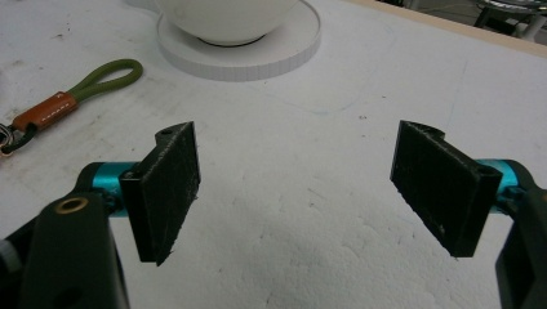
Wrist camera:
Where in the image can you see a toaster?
not in frame
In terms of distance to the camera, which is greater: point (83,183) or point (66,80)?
point (66,80)
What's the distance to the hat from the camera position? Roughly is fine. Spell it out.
no hat visible
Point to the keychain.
(70,97)
